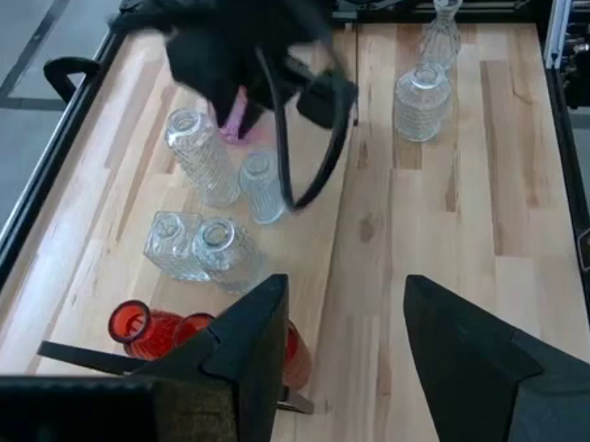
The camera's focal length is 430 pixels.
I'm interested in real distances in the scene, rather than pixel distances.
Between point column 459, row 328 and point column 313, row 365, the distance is 0.42 meters.
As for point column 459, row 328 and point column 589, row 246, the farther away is point column 589, row 246.
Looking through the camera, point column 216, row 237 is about 0.41 meters away.
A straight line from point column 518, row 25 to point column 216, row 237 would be 0.62 meters long.
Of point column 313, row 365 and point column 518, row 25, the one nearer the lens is point column 313, row 365.
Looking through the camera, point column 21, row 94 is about 2.09 meters away.
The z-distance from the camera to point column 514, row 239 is 0.51 meters.
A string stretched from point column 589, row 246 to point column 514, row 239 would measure 0.08 meters.
